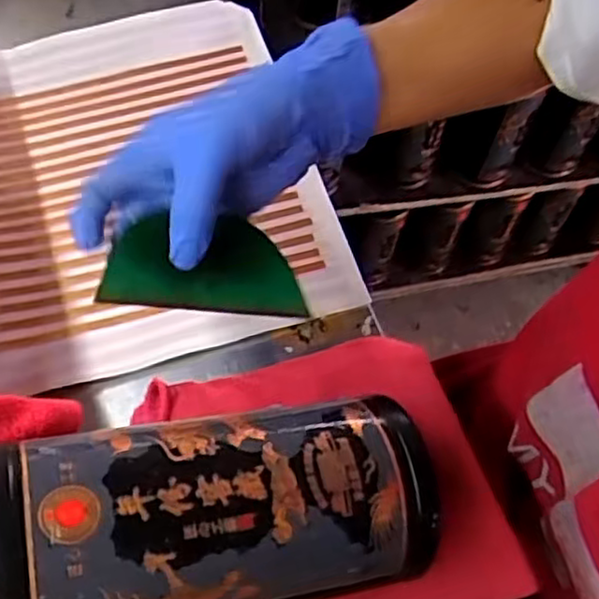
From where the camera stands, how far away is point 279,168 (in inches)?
13.65

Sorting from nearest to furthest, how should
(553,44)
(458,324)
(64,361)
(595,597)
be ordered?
(595,597) → (553,44) → (64,361) → (458,324)

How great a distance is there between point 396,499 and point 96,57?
0.428m

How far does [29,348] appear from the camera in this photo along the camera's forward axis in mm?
427

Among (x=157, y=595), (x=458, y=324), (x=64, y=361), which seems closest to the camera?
(x=157, y=595)

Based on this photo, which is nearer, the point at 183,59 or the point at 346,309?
the point at 346,309

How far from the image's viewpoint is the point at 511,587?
320 millimetres

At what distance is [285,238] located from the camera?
473 mm

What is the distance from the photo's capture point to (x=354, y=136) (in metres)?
0.369

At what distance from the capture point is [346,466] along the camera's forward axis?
271 millimetres

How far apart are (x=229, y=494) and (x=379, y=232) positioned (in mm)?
721

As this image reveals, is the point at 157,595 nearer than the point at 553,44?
Yes

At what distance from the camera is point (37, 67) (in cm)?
54.4

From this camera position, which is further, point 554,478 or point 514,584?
point 554,478

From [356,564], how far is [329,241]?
24.4cm

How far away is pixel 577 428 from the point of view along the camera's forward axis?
1.128ft

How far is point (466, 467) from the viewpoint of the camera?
0.350 meters

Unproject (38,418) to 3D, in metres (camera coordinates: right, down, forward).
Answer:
(-0.117, 0.053, 0.314)

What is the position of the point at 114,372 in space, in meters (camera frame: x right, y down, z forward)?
(-0.111, 0.044, 0.421)

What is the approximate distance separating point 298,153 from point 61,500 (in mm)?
196

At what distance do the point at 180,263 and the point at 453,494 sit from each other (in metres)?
0.169

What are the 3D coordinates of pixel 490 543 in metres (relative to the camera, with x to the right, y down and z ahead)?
(0.089, 0.113, 0.326)

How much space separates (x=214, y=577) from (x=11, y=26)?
516mm
